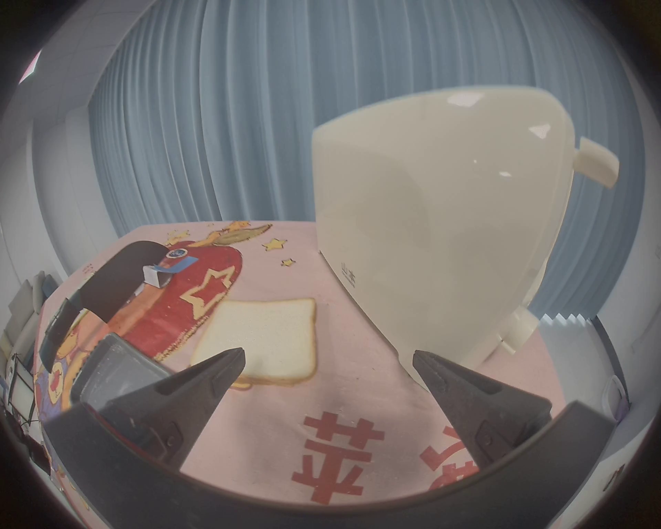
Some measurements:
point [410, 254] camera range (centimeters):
8.7
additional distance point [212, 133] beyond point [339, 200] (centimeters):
56.4
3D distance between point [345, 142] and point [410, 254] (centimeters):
9.6
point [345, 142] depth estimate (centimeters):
11.7
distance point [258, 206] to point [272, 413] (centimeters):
101.1
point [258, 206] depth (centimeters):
93.5
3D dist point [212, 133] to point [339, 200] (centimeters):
106.8
